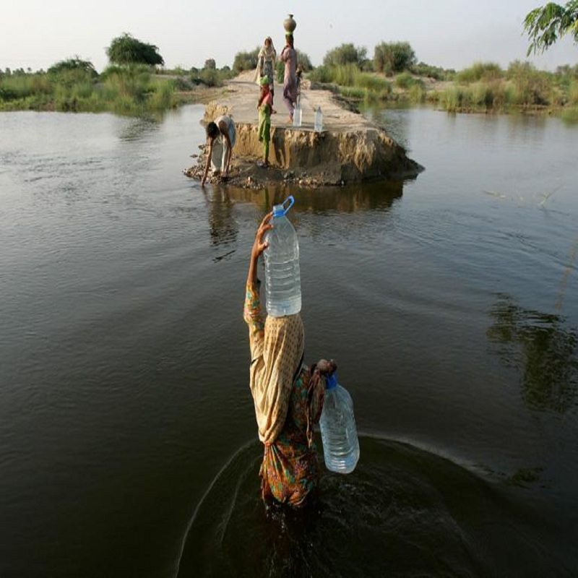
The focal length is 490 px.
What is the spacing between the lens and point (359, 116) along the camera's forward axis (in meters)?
14.8

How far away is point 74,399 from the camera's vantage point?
439 cm

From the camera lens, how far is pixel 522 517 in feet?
10.8

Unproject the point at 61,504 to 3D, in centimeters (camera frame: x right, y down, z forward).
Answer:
(-156, 148, 337)

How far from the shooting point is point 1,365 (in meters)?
4.83

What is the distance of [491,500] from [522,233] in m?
6.65

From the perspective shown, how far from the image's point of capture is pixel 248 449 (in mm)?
3828

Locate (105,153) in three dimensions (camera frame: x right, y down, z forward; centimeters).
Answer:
(-583, -430, 1555)

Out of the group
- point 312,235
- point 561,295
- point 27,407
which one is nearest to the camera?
point 27,407

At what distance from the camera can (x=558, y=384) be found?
470 cm

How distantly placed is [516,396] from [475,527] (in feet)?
5.65

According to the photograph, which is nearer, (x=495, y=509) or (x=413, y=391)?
(x=495, y=509)

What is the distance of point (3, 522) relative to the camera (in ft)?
10.6

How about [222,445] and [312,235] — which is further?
[312,235]

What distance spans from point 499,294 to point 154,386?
4574 millimetres

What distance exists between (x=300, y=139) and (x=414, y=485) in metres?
9.86

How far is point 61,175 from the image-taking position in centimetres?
1255

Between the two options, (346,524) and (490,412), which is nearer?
(346,524)

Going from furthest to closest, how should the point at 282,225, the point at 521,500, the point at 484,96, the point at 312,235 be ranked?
the point at 484,96
the point at 312,235
the point at 521,500
the point at 282,225

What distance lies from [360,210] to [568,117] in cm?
2208

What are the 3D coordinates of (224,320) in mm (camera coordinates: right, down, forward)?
(-759, 369, 5758)

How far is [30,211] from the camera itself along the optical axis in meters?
9.68

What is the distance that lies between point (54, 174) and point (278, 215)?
39.8ft
